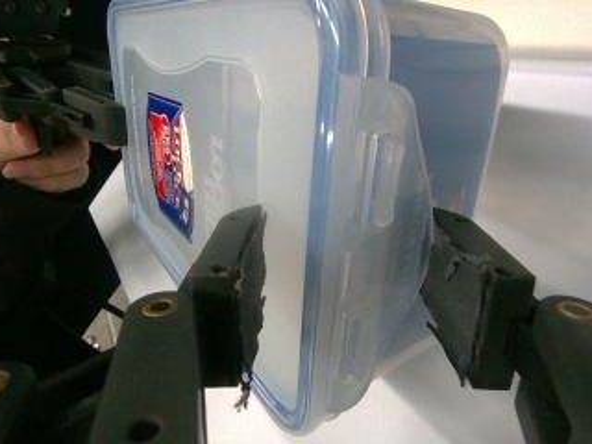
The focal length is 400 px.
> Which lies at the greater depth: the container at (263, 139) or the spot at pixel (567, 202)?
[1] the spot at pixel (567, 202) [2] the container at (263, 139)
1
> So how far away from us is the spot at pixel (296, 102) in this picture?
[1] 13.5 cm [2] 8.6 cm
2
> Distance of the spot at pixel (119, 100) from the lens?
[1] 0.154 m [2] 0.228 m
2
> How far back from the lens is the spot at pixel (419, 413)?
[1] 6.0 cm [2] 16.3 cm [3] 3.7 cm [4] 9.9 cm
2
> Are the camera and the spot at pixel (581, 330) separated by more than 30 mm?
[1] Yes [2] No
1
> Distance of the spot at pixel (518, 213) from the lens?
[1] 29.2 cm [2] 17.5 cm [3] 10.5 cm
2
